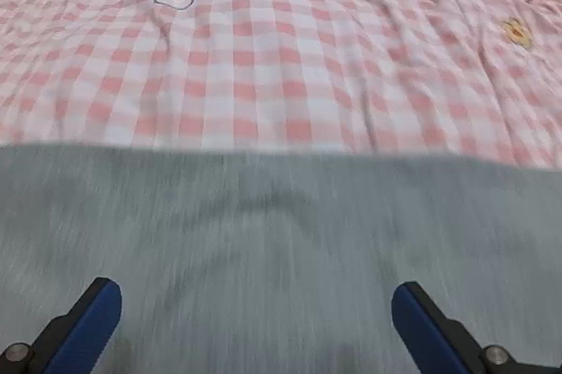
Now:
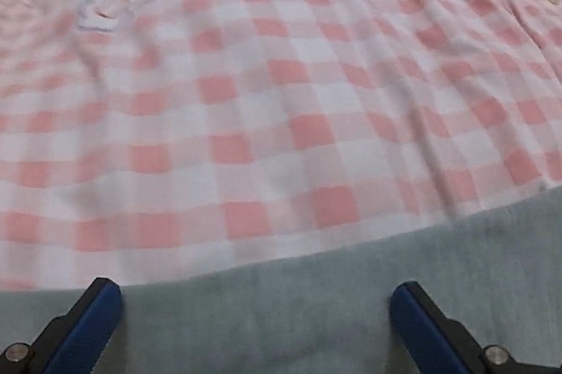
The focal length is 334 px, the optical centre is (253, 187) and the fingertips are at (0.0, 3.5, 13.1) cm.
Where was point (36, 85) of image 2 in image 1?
[114, 31]
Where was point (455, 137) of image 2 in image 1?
[391, 113]
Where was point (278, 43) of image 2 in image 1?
[288, 38]
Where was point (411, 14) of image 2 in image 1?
[388, 36]
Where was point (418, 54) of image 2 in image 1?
[383, 61]
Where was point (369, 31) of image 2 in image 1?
[351, 42]
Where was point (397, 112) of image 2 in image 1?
[355, 93]
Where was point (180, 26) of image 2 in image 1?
[227, 15]
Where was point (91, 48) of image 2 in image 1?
[162, 16]
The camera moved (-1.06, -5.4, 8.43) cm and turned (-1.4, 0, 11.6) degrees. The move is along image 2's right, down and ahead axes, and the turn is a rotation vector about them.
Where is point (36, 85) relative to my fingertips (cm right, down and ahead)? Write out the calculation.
In image 1: (114, 31)
Lens distortion: too large to triangulate
Depth by eye ≈ 17.5 cm
Right of the camera ≈ -14.1 cm
Down from the camera ≈ -6.6 cm
Offset = (right, down, depth) - fingertips = (-14.1, -6.6, 17.5) - (0.0, 3.5, 13.1) = (-14.1, -10.1, 4.4) cm
Is that point where the fingertips would close? no
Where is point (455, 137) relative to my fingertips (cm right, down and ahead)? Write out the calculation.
In image 1: (391, 113)
Lens distortion: too large to triangulate
Depth by eye ≈ 13.9 cm
Right of the camera ≈ 9.8 cm
Down from the camera ≈ -2.5 cm
Offset = (right, down, depth) - fingertips = (9.8, -2.5, 13.9) - (0.0, 3.5, 13.1) = (9.8, -6.0, 0.8) cm
Is that point where the fingertips would close? no
